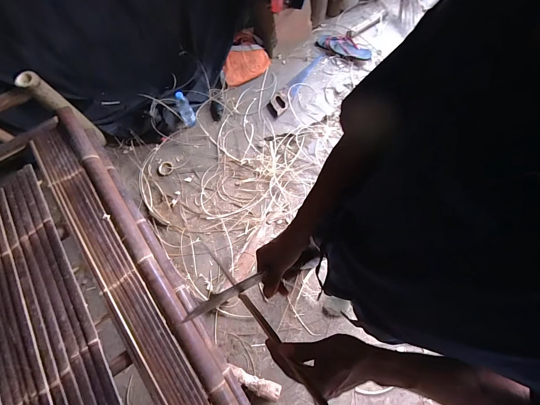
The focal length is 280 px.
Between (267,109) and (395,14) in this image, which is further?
(395,14)

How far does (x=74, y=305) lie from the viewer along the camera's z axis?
0.934m

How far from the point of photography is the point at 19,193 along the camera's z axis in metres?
1.103

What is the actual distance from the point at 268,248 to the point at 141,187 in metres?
1.151

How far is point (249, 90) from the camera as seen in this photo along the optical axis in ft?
5.229

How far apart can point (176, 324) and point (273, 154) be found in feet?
3.091

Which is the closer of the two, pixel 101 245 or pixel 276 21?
pixel 101 245

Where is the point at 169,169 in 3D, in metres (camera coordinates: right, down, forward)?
(-0.530, -0.173, 1.454)

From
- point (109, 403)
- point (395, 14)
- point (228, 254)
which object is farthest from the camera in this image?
point (395, 14)

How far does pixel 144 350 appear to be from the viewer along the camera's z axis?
3.046ft

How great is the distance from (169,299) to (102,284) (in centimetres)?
25.2

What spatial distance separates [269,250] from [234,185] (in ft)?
3.177

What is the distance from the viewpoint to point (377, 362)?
352mm

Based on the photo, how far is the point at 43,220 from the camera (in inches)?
41.65

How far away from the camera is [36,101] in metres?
1.138

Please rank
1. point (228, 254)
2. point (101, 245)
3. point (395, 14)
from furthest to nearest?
1. point (395, 14)
2. point (228, 254)
3. point (101, 245)

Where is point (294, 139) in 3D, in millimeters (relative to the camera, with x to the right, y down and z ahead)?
(136, -353, 1534)

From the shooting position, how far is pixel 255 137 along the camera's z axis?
151.7cm

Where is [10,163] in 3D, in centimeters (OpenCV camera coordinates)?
(-122.7, -18.5, 130.7)

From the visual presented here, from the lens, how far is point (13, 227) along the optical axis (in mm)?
1049

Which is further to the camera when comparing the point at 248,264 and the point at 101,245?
the point at 248,264

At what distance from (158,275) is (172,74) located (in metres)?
1.106

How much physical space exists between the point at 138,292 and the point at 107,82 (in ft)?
3.729
